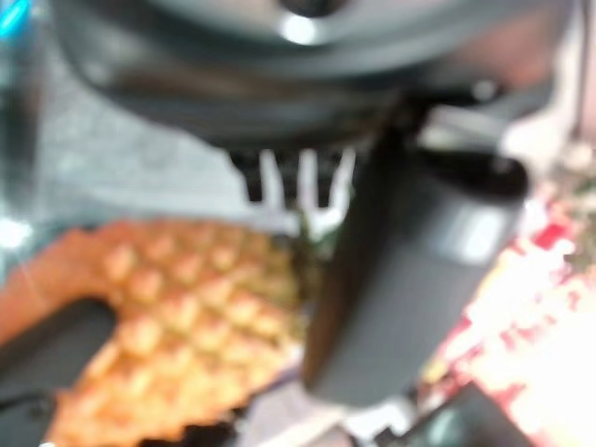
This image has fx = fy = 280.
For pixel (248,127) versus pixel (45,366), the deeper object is pixel (45,366).
